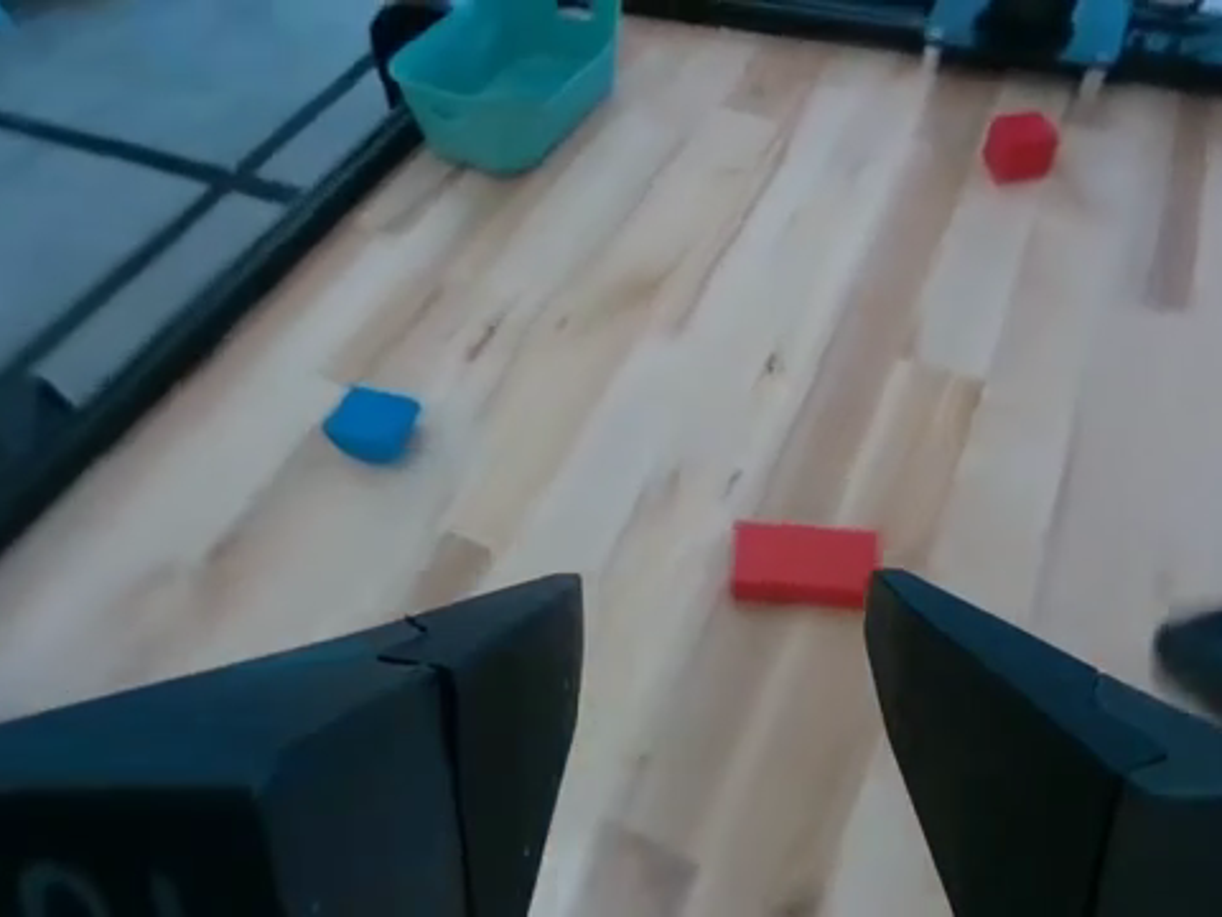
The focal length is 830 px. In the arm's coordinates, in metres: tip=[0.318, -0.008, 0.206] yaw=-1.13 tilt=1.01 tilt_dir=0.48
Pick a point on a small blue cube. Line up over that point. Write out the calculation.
Small blue cube: pixel (370, 421)
Where the gripper would land: (717, 914)
Offset right in the image ≈ -0.159 m
Offset up in the image ≈ 0.212 m
Image right, in the arm's axes = (cos(yaw), sin(yaw)) = (cos(-1.13), sin(-1.13)) = (0.427, -0.904)
Image up, in the arm's axes = (-sin(yaw), cos(yaw)) = (0.904, 0.427)
Move = offset right · image right + offset up · image up = -0.159 · (0.427, -0.904) + 0.212 · (0.904, 0.427) = (0.124, 0.234) m
Target = tip + move = (0.318, -0.008) + (0.124, 0.234) = (0.442, 0.226) m
Distance to move = √(0.124² + 0.234²) = 0.265 m
Lined up before the move (within 0.02 m)? 0.265 ≥ 0.02, so no
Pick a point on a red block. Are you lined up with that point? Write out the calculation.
Red block: pixel (805, 564)
Where the gripper would land: (717, 914)
Offset right in the image ≈ 0.043 m
Offset up in the image ≈ 0.128 m
Image right, in the arm's axes = (cos(yaw), sin(yaw)) = (cos(-1.13), sin(-1.13)) = (0.427, -0.904)
Image up, in the arm's axes = (-sin(yaw), cos(yaw)) = (0.904, 0.427)
Move = offset right · image right + offset up · image up = 0.043 · (0.427, -0.904) + 0.128 · (0.904, 0.427) = (0.134, 0.016) m
Target = tip + move = (0.318, -0.008) + (0.134, 0.016) = (0.452, 0.008) m
Distance to move = √(0.134² + 0.016²) = 0.135 m
Lined up (within 0.02 m)? 0.135 ≥ 0.02, so no
